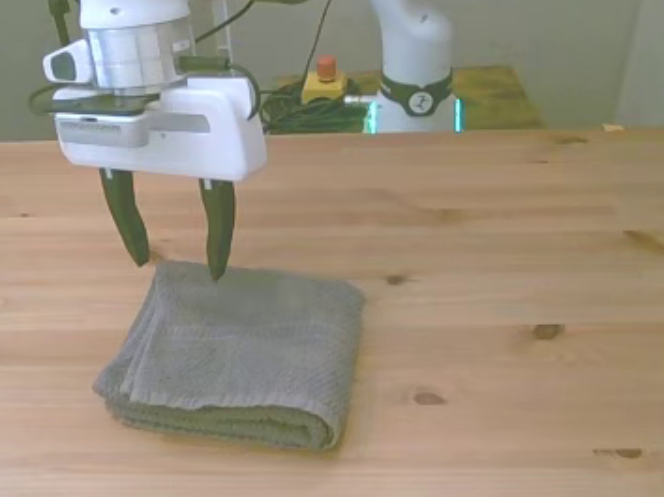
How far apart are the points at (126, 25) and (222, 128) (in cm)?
10.4
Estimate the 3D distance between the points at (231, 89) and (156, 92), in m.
0.065
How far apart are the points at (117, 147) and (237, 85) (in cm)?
13.4
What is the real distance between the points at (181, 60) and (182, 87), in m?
0.022
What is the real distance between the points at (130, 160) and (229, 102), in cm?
12.2
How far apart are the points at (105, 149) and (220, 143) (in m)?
0.123
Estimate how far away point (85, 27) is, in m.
0.567
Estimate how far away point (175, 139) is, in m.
0.598
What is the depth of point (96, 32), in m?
0.561
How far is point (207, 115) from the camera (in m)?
0.573
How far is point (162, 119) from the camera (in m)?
0.600
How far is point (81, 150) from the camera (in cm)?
65.4
